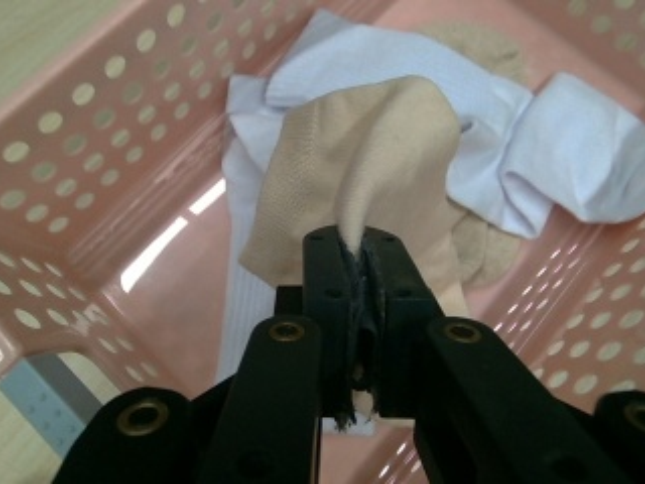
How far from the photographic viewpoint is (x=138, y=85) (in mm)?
170

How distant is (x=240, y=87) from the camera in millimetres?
214

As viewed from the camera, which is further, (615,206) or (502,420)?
(615,206)

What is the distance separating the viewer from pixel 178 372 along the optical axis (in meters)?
0.196

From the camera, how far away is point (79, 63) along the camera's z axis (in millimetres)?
144

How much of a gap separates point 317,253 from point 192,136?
144 millimetres

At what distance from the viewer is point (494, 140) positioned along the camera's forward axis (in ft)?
0.650

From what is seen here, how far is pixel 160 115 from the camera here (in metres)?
0.193

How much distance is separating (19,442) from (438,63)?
26.4 cm

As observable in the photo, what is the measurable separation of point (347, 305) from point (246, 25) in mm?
167

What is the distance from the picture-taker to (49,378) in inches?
4.69

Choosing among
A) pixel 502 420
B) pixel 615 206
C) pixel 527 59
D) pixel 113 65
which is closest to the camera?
pixel 502 420

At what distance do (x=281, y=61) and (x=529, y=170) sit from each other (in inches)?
5.35

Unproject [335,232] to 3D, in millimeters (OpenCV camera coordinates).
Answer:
(4, -3, 121)

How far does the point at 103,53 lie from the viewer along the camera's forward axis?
14.8cm

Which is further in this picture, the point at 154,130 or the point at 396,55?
the point at 396,55

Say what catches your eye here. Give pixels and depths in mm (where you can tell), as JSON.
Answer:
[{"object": "beige sock", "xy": [357, 160]}, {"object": "pink basket", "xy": [35, 190], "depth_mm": 164}, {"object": "white socks", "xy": [579, 142], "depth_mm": 222}]

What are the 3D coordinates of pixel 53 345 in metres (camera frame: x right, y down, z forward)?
(-0.084, 0.032, 0.134)
